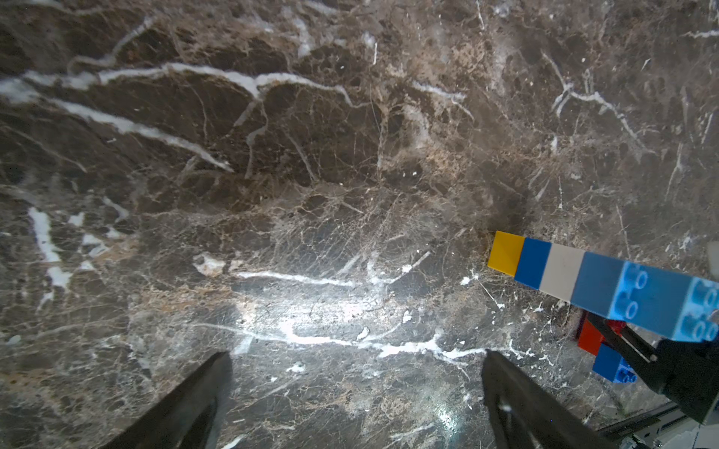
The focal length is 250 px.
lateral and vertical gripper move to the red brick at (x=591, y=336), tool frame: 0.286 meters to the right / 0.161 meters down
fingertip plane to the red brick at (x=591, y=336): 0.152 meters
